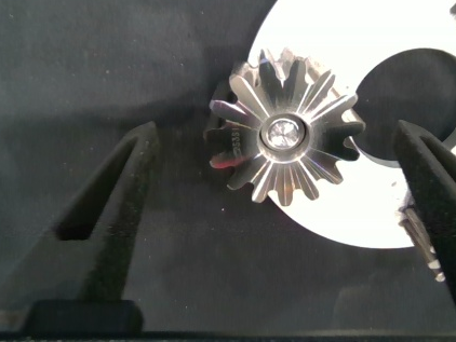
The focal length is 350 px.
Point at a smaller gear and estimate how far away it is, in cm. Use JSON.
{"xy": [283, 138], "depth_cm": 11.3}
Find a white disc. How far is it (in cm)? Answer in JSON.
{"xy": [362, 9], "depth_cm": 12.4}
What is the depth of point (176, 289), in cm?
19.2
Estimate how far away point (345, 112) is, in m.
0.113
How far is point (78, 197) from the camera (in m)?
0.089
